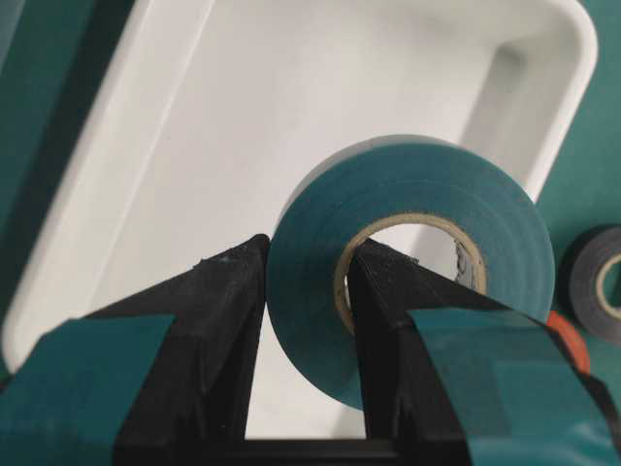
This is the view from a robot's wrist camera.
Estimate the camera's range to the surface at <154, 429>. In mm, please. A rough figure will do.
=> 74
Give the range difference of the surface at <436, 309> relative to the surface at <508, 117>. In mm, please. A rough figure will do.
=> -243
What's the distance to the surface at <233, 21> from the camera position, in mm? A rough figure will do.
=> 351
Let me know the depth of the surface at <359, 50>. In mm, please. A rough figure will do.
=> 352
